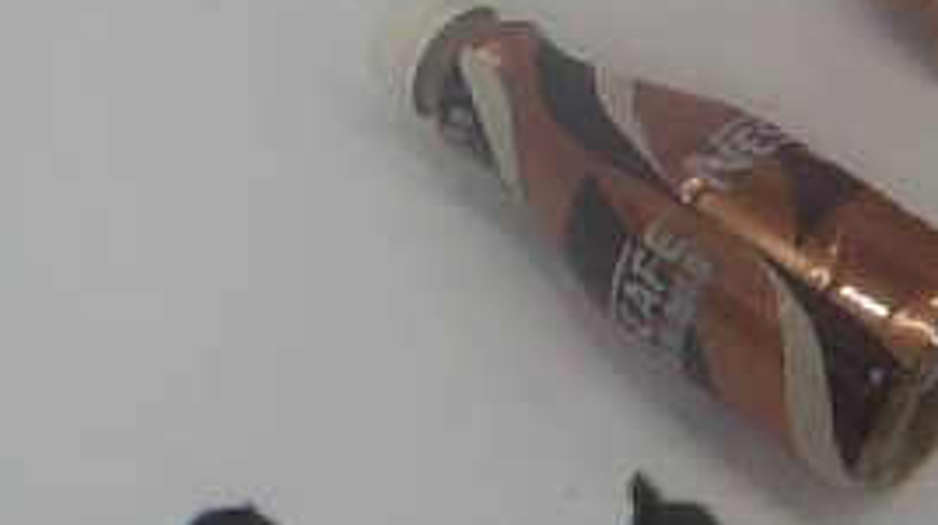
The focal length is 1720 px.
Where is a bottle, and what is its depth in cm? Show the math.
Location: (747, 260)
Edges: (606, 315), (750, 112)
Span in pixels = √((750 − 606)² + (315 − 112)²) = 249 px
Physical span ≈ 5.6 cm
Depth = focal length × physical span / span in pixels = 1720 × 5.6 / 249 = 38.7 cm
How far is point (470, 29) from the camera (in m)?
0.423
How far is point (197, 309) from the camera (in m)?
0.423
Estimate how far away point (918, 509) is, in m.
0.384
